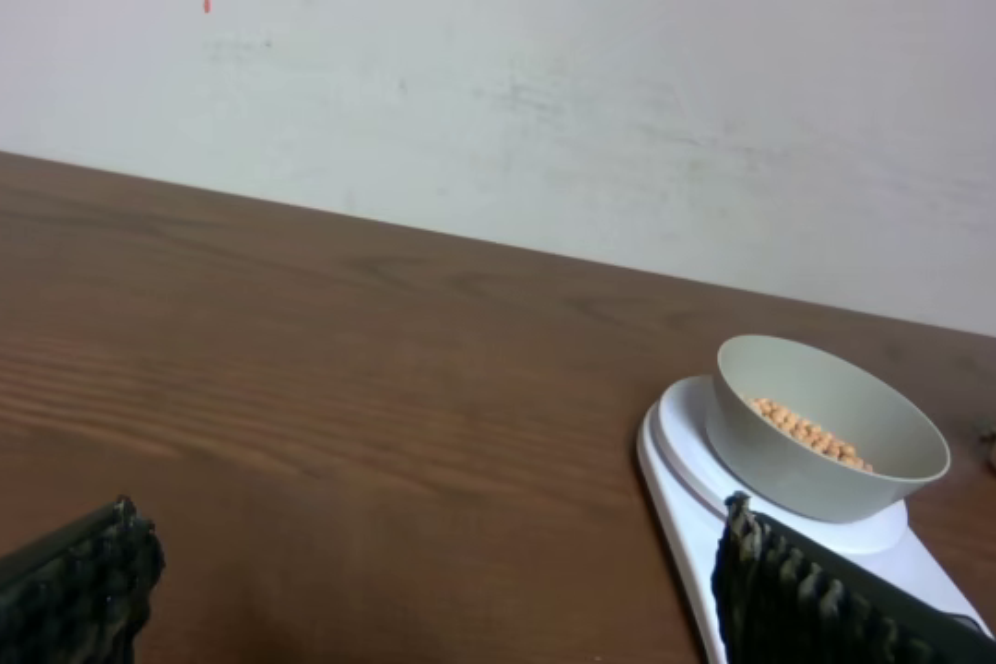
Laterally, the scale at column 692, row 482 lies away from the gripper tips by 136 millimetres right.
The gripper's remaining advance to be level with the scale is 184 millimetres.
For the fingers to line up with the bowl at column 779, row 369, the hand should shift 211 millimetres right.
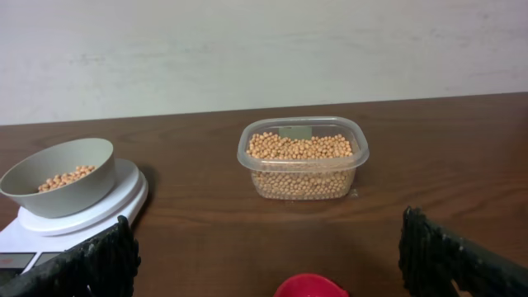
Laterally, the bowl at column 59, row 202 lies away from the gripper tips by 218 millimetres left.
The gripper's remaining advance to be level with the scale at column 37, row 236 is 163 millimetres.
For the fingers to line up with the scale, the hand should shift 261 millimetres left.
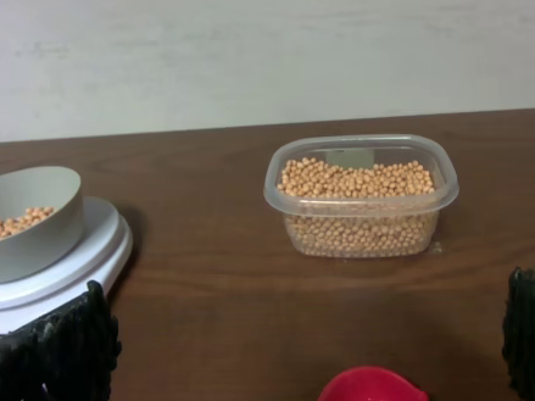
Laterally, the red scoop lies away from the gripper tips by 37 millimetres right.
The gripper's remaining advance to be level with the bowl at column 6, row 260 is 163 millimetres.
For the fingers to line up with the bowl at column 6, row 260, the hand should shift 215 millimetres left.
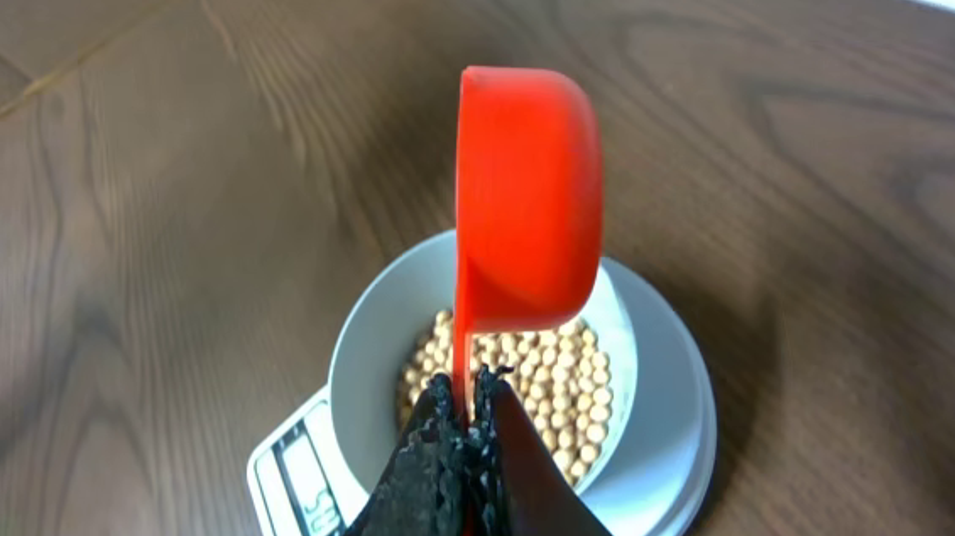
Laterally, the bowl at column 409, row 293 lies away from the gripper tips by 19 millimetres left.
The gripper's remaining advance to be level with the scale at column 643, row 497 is 70 millimetres.
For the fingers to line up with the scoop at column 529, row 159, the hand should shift 14 millimetres right.
